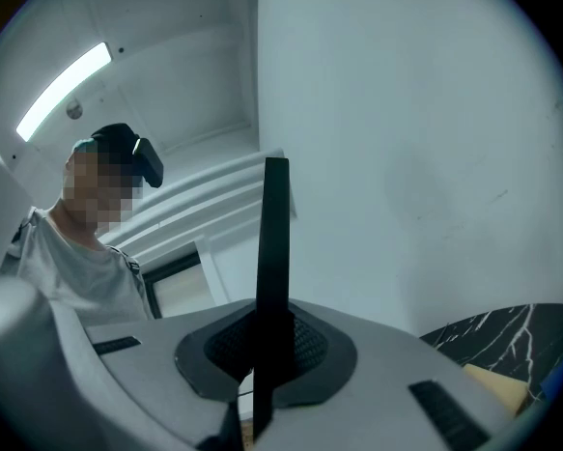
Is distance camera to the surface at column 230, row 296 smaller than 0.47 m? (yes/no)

no

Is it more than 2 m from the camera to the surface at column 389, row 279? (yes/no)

no

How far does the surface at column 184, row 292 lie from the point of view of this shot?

1.302 m

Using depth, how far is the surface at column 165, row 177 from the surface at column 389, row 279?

2.334 m

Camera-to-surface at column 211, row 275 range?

1.173 m

